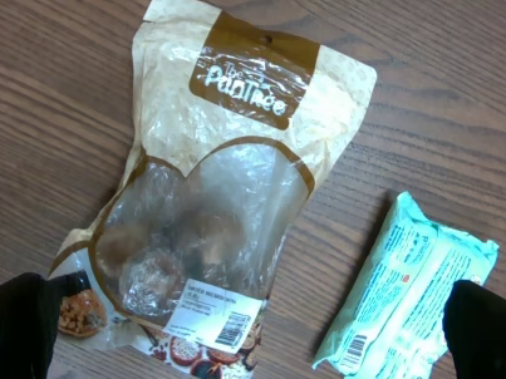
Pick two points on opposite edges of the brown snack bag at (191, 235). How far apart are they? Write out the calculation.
Physical size ≈ 20.9 cm
Opposite edges: (149, 354), (265, 32)
Size in the image = √((265 − 149)² + (354 − 32)²) = 342 px
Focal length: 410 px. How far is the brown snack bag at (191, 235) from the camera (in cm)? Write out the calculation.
Distance = focal length × physical size ÷ size in the image = 410 × 20.9 ÷ 342 = 25.1 cm
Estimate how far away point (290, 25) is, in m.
0.275
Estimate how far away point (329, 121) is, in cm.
26.4
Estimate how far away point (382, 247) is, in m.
0.258
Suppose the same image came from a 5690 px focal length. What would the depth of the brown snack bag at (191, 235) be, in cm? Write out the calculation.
Distance = focal length × physical size ÷ size in the image = 5690 × 20.9 ÷ 342 = 347.7 cm
